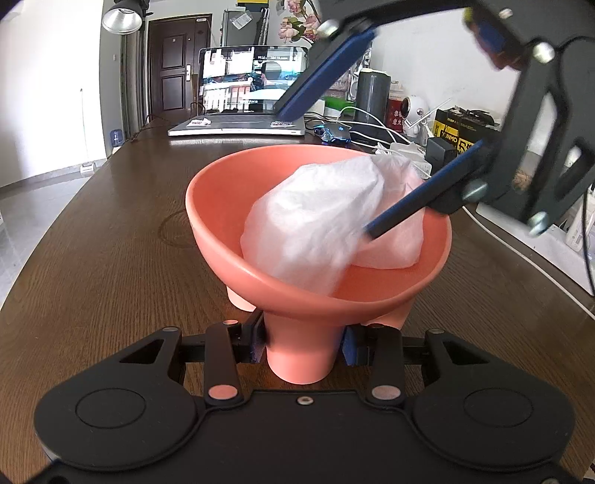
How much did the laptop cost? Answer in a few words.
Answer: Can't tell from the photo.
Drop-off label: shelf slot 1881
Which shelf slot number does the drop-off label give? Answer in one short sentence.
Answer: The label gives shelf slot 1881.
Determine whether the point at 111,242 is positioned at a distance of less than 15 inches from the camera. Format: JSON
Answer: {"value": true}
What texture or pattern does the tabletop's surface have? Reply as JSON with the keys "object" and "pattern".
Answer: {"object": "tabletop", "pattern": "wood grain"}
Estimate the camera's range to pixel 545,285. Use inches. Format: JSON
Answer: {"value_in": 8.5}
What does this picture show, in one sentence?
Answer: A black gripper is in front of a salmon-pink bowl holding crumpled white tissue on a dark wooden table, with another black arm reaching in and an open laptop behind.
